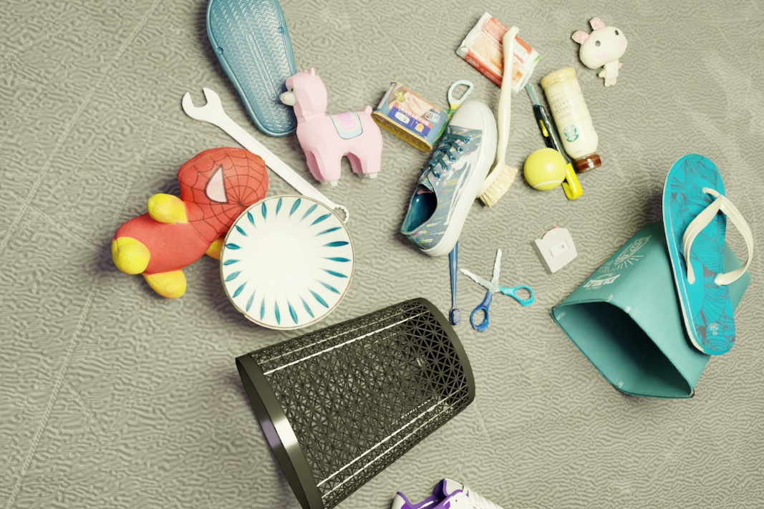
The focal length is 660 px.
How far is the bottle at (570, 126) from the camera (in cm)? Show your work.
Opposite edges: (555, 70), (589, 171)
Real span: about 16.8 cm
Apparent span = sqrt((589 - 555)^2 + (171 - 70)^2) = 107 px
Depth = focal length * real span / apparent span = 660 * 16.8 / 107 = 103.6 cm
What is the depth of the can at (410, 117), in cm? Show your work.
Opposite edges: (380, 100), (439, 136)
Real span: about 10.0 cm
Apparent span = sqrt((439 - 380)^2 + (136 - 100)^2) = 69 px
Depth = focal length * real span / apparent span = 660 * 10.0 / 69 = 95.7 cm
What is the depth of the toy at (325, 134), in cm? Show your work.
Opposite edges: (312, 67), (356, 174)
Real span: about 15.7 cm
Apparent span = sqrt((356 - 312)^2 + (174 - 67)^2) = 116 px
Depth = focal length * real span / apparent span = 660 * 15.7 / 116 = 89.3 cm
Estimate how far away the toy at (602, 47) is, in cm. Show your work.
Opposite edges: (571, 34), (617, 79)
Real span: about 10.5 cm
Apparent span = sqrt((617 - 571)^2 + (79 - 34)^2) = 64 px
Depth = focal length * real span / apparent span = 660 * 10.5 / 64 = 108.3 cm
